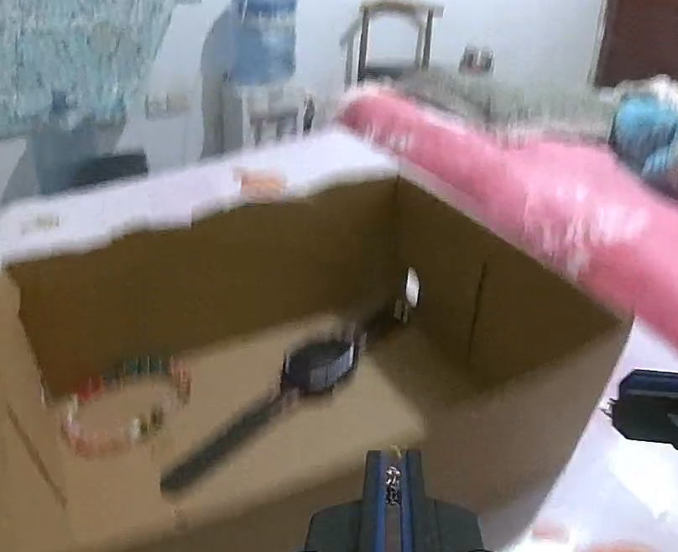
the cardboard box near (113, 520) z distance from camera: 241 mm
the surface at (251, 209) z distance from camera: 334 mm
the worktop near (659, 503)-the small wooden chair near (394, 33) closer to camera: The worktop
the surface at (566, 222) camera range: 500 mm
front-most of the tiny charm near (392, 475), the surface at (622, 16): The tiny charm near (392, 475)
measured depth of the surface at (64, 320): 299 mm
